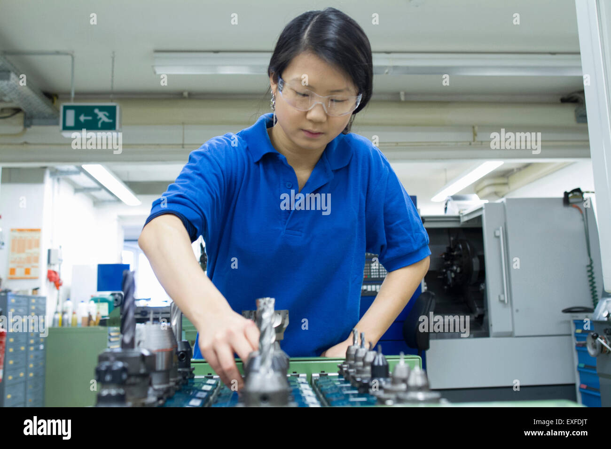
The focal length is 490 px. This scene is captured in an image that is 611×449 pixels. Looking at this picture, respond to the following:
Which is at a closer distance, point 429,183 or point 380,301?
point 380,301

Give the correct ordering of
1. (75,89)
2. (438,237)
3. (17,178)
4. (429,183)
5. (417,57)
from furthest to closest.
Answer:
(429,183) > (17,178) > (75,89) > (417,57) > (438,237)

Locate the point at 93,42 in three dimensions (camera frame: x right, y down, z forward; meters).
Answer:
(-2.05, -1.77, 4.75)

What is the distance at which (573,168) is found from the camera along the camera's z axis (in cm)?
729

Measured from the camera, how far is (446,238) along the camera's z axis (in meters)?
3.96

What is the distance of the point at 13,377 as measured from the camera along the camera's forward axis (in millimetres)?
4648

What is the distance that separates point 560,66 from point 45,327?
6001 millimetres

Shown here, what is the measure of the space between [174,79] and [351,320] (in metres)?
4.96

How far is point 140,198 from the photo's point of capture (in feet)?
32.0

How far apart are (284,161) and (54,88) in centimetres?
567

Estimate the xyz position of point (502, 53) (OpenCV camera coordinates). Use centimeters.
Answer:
(206, -179, 513)

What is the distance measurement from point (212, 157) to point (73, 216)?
26.7 ft

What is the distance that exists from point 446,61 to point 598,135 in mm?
3523

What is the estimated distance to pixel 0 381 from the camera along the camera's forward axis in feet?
14.2

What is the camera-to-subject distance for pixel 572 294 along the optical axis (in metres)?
3.55

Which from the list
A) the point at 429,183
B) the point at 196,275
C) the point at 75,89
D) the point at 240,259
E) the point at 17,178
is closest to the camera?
the point at 196,275

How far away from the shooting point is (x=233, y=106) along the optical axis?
590cm

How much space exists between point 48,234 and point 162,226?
7.05m

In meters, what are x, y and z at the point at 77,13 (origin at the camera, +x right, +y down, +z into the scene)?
(-1.99, -1.85, 4.29)

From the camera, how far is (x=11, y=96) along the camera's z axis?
5188mm

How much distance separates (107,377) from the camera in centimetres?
51

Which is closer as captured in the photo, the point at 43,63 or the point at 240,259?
the point at 240,259

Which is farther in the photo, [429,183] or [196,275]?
[429,183]
